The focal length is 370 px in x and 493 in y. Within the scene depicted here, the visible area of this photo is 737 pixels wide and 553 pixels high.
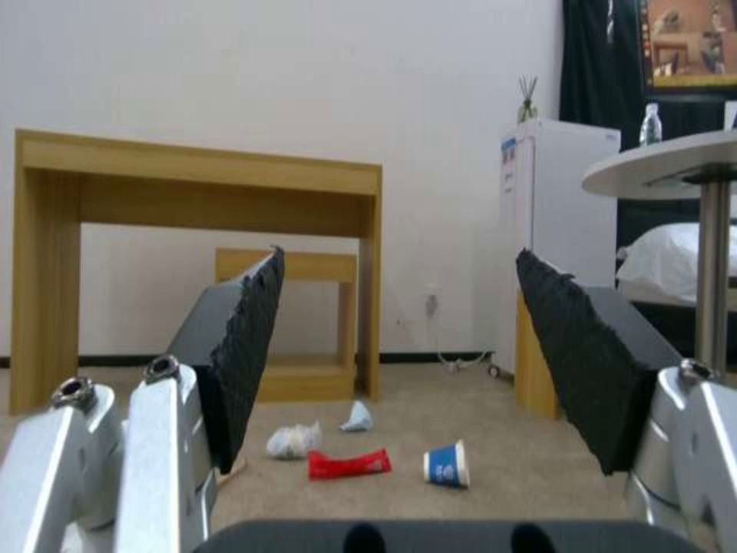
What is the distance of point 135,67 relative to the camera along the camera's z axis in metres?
1.945

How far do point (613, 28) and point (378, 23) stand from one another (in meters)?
1.696

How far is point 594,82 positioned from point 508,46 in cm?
65.2

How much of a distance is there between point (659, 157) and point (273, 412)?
4.635ft

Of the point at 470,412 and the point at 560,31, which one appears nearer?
the point at 470,412

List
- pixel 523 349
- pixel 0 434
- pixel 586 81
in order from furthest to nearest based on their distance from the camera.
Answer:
pixel 586 81 → pixel 523 349 → pixel 0 434

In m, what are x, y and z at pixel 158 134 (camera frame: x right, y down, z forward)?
(-1.126, -0.578, 1.971)

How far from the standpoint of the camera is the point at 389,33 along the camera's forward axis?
7.325 ft

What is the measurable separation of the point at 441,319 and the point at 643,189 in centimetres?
121.4

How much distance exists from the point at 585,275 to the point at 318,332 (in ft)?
4.703

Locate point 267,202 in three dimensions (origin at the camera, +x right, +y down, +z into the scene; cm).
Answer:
(-49.0, -27.7, 180.2)

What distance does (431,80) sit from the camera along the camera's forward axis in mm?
2299

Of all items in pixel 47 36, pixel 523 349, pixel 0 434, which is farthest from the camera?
pixel 47 36

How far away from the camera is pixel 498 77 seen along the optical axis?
240.4 centimetres

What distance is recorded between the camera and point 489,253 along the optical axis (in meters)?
2.401

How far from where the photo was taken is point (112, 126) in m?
1.925

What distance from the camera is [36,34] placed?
72.68 inches

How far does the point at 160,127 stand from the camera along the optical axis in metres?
1.974

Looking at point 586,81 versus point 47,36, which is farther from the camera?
point 586,81

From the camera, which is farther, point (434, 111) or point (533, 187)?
point (434, 111)

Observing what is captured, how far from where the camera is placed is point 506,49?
7.918ft

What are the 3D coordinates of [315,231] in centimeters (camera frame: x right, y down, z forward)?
(-26.2, -17.5, 186.7)

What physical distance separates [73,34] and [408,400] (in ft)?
7.152
